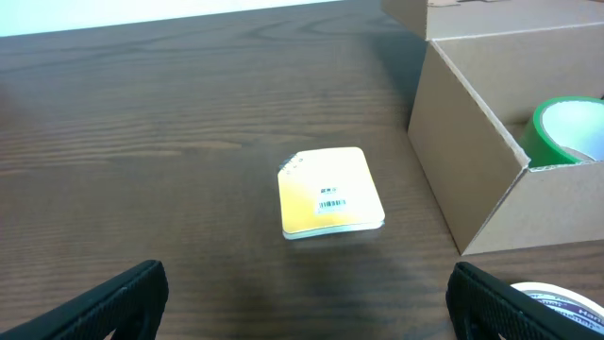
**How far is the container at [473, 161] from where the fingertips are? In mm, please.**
153mm

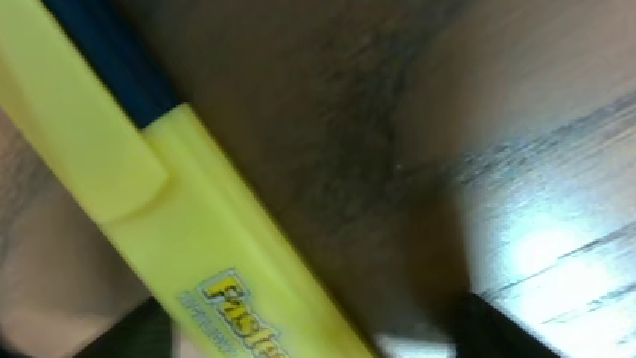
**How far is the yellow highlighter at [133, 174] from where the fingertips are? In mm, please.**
45mm

